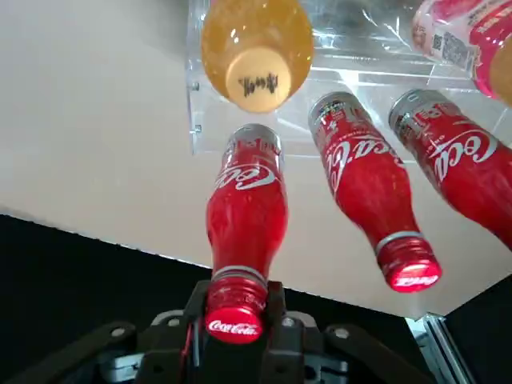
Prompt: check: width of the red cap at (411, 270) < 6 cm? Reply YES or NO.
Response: YES

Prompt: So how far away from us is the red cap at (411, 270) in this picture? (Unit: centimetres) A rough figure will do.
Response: 15 cm

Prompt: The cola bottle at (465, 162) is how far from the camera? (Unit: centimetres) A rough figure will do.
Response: 20 cm

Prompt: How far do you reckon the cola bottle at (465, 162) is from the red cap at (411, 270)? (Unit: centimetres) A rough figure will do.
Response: 10 cm

